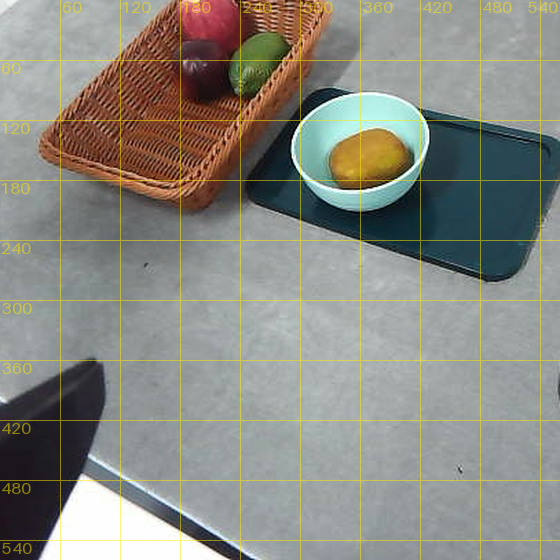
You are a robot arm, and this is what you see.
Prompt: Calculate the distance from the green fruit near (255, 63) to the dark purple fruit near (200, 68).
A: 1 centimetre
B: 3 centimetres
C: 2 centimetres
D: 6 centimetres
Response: D

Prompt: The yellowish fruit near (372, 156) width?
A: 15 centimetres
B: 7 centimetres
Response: B

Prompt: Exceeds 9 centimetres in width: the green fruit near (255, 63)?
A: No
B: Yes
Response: A

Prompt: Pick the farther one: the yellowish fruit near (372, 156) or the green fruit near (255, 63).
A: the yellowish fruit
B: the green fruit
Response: B

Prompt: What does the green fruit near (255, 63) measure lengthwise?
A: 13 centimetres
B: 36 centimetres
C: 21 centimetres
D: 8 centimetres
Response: D

